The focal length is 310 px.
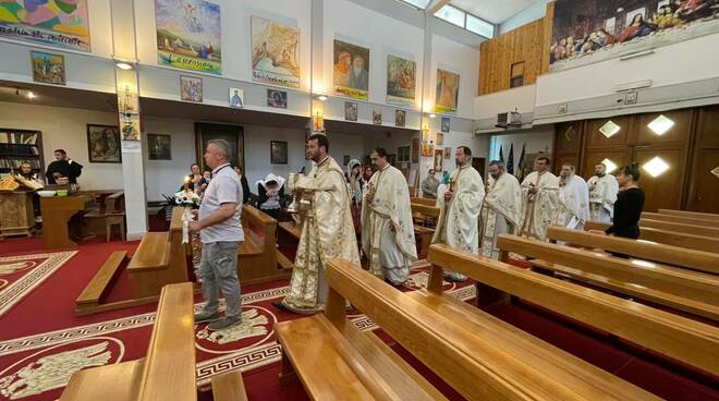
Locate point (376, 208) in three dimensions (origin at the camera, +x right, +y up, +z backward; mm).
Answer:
(219, -106, -4051)

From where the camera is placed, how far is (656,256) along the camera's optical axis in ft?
8.31

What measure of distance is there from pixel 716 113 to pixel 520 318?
974cm

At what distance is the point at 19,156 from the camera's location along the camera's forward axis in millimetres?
8102

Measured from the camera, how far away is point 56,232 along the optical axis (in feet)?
18.3

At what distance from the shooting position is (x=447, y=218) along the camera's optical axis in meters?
4.58

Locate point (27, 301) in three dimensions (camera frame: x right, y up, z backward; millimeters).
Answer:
(-3603, -1094, -3385)

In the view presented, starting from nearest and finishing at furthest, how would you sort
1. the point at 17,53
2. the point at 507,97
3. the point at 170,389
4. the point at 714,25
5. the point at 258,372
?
the point at 170,389
the point at 258,372
the point at 17,53
the point at 714,25
the point at 507,97

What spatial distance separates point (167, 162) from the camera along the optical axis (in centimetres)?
1015

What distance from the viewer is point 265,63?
8.34m

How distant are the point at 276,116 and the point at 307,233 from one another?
268 inches

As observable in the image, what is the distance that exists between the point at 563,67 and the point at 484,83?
126 inches

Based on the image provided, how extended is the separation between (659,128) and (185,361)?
12.0 m

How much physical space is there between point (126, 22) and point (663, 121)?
13479mm

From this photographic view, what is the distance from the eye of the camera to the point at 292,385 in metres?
2.09

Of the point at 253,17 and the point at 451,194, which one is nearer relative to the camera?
the point at 451,194

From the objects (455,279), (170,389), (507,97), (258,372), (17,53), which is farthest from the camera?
(507,97)

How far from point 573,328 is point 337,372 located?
2.04 metres

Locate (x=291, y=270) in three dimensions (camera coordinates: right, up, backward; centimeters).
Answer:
(-95, -98, -436)

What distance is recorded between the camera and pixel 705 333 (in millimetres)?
1141

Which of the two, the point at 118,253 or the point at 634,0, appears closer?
the point at 118,253

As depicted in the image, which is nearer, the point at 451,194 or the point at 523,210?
the point at 451,194

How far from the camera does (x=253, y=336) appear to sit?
2.76 m
